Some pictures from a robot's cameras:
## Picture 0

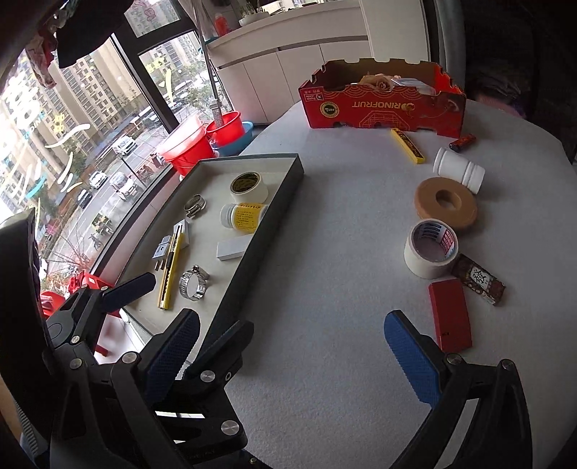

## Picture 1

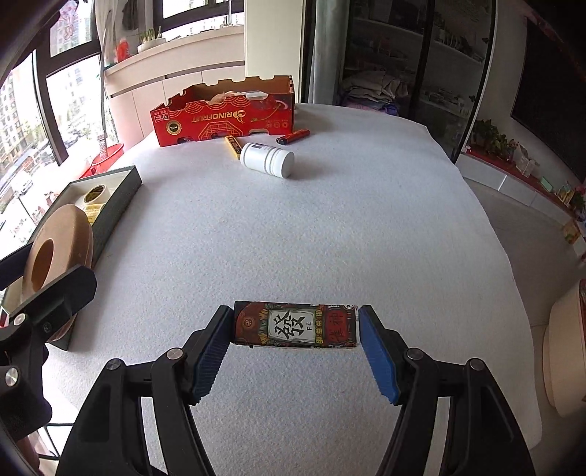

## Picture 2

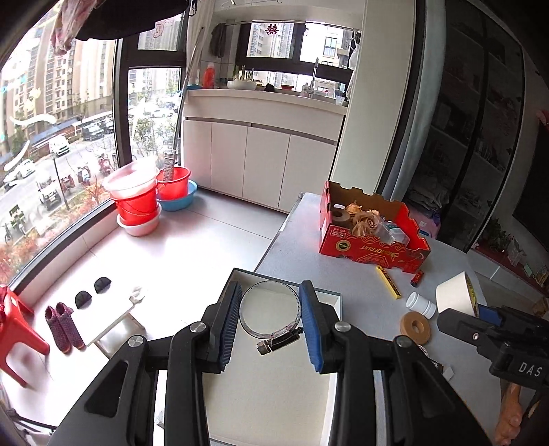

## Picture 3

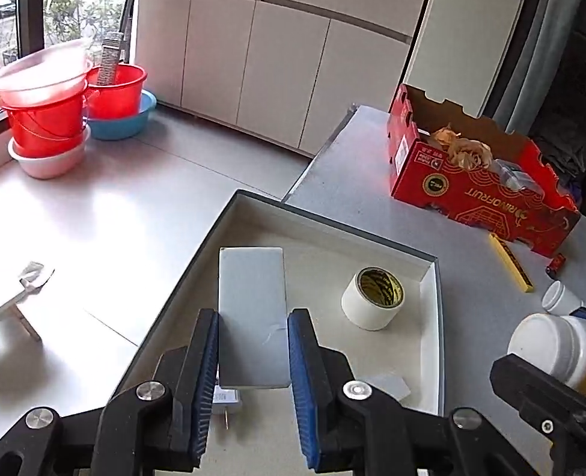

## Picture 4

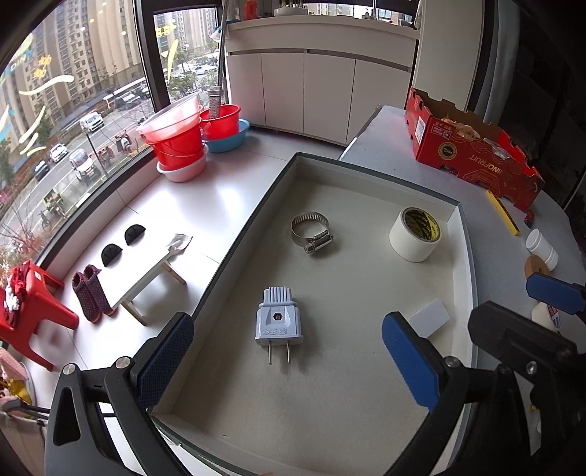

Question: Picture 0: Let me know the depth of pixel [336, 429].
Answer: 5.4 in

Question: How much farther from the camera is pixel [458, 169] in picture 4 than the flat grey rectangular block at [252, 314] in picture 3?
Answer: 6.4 in

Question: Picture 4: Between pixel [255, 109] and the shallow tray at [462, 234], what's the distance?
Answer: 59.7 in

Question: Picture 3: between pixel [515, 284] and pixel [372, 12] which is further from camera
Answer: pixel [372, 12]

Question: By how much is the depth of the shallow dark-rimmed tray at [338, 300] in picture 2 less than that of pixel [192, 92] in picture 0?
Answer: 35.9 in

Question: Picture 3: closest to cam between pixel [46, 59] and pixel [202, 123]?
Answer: pixel [46, 59]

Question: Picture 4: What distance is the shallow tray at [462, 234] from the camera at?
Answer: 7.1 in

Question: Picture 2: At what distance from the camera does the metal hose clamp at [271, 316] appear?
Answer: 4.6 in

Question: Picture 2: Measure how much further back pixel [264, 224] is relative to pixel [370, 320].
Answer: 42.9 in

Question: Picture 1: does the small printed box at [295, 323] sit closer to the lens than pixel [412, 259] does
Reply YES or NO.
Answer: YES

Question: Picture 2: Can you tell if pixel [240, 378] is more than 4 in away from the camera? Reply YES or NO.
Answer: YES

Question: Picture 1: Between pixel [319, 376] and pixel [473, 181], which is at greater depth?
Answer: pixel [473, 181]

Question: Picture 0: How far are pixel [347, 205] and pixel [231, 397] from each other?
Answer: 9.7 in

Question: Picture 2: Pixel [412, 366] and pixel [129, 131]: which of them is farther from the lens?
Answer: pixel [129, 131]

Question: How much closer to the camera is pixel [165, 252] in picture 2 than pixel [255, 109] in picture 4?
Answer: 7.1 in

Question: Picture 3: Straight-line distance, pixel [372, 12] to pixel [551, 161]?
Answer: 30.6 in

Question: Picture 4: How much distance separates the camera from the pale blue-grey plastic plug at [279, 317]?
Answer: 5.8 in

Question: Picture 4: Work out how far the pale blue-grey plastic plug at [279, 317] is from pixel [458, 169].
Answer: 14.7 in

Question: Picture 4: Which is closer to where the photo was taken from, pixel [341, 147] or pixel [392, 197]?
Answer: pixel [392, 197]

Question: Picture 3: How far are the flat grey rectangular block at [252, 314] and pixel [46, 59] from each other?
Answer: 48.1 in

